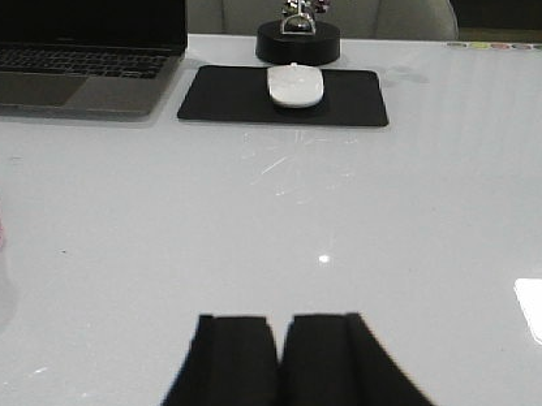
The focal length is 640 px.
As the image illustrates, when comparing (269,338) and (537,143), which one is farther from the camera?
(537,143)

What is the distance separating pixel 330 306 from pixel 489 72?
48.4 cm

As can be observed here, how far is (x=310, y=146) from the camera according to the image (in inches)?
22.67

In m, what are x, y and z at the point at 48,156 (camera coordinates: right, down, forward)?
(-0.190, -0.040, 0.549)

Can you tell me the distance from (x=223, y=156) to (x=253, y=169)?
0.036 metres

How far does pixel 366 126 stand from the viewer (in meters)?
0.615

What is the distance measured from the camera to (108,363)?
1.127 feet

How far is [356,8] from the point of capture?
984 millimetres

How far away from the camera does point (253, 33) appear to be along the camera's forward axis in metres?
1.029

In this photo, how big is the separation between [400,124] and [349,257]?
0.234m

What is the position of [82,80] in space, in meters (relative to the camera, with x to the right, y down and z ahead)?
(-0.202, -0.132, 0.686)

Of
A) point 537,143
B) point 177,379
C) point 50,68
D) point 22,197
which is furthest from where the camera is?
point 50,68

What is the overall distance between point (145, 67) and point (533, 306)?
499 millimetres

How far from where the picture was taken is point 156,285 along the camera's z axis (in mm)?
402

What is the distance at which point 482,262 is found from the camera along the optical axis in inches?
16.84

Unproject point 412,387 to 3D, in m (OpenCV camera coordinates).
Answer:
(0.020, 0.026, 0.091)

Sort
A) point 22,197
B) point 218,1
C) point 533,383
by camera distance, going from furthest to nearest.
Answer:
point 218,1 → point 22,197 → point 533,383

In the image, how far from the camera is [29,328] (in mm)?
366

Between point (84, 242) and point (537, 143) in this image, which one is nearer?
point (84, 242)

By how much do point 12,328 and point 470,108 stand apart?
0.487m

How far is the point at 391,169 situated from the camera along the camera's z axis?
0.539 meters

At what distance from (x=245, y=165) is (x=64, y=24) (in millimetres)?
389

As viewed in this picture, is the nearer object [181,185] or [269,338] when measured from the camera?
[269,338]
